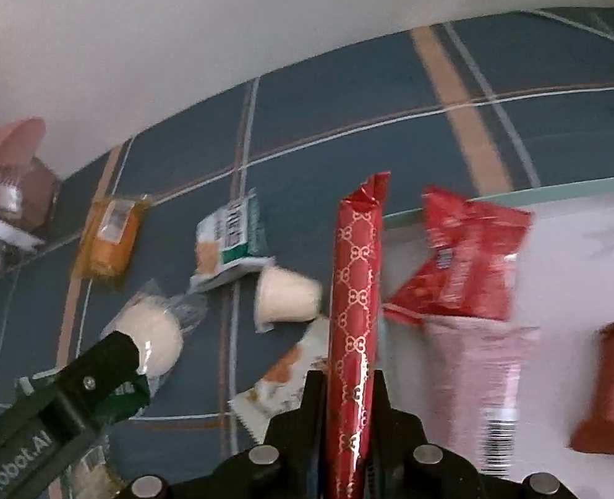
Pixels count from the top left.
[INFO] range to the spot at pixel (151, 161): 43.7 cm
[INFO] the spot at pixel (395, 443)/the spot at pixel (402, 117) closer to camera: the spot at pixel (395, 443)
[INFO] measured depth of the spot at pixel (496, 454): 14.0 cm
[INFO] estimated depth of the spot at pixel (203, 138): 41.5 cm
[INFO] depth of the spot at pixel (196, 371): 26.8 cm
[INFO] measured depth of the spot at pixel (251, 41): 40.1 cm
